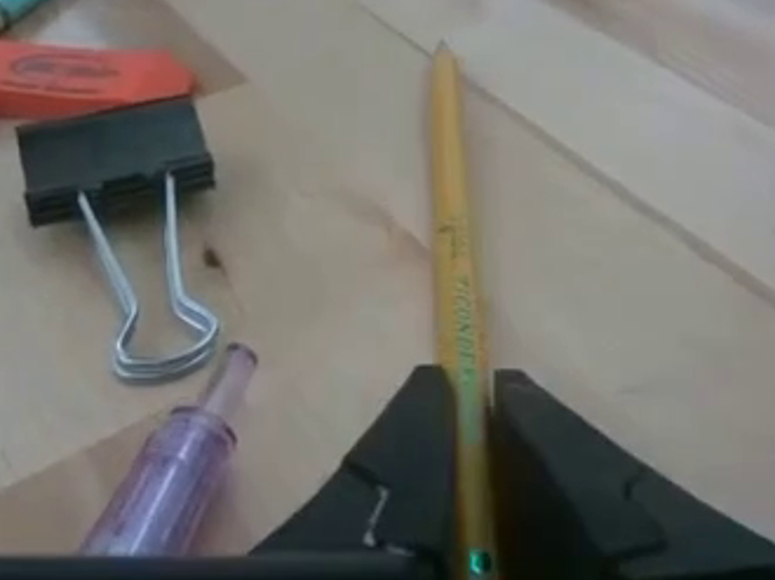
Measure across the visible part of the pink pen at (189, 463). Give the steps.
True size ≈ 1.2 cm
Edge pixels: (149, 439), (221, 483)
Apparent size = √((221 - 149)² + (483 - 439)²) = 84 px
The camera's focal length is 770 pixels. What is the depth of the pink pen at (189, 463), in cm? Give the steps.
Depth = focal length × true size / apparent size = 770 × 1.2 / 84 = 11.0 cm
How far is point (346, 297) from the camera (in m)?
0.140
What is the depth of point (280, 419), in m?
0.122
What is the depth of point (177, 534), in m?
0.102
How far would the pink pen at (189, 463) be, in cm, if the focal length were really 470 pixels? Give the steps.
Depth = focal length × true size / apparent size = 470 × 1.2 / 84 = 6.7 cm
